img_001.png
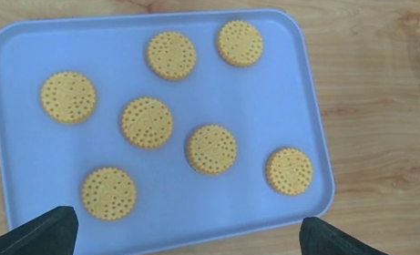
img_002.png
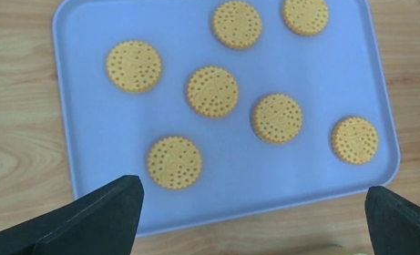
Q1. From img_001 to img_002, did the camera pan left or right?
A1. Left.

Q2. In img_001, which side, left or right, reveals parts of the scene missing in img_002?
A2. Right.

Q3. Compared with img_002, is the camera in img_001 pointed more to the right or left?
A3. Right.

